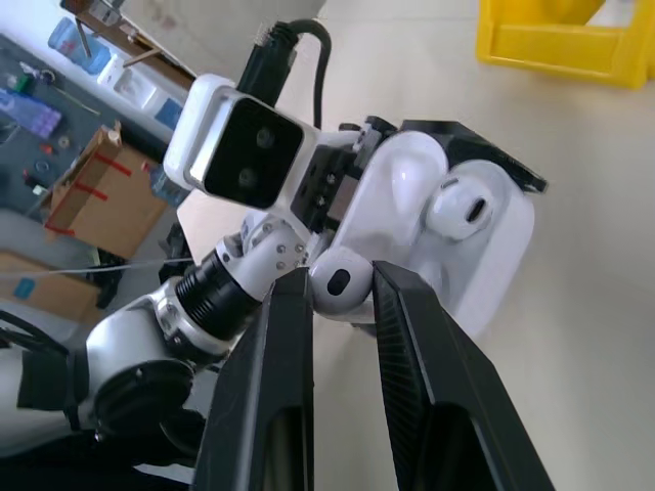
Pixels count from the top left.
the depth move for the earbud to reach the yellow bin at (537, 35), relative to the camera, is farther
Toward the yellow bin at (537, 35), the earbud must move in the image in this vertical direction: up.
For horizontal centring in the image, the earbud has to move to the left.
